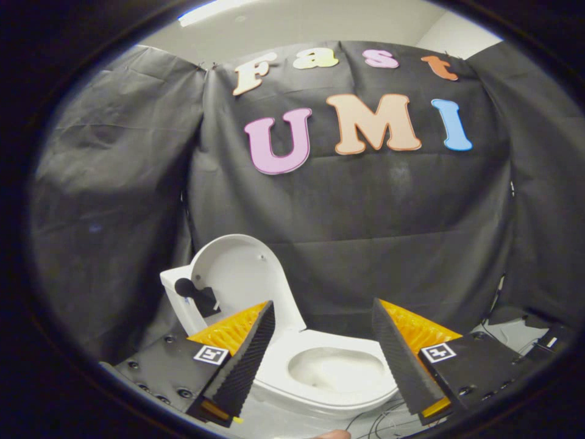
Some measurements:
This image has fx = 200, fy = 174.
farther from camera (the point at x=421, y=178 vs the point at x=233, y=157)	the point at x=233, y=157
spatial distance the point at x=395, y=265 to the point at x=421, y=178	40.2 cm
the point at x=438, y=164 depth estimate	60.0 cm
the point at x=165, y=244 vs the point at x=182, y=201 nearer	the point at x=165, y=244
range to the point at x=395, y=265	67.7 cm
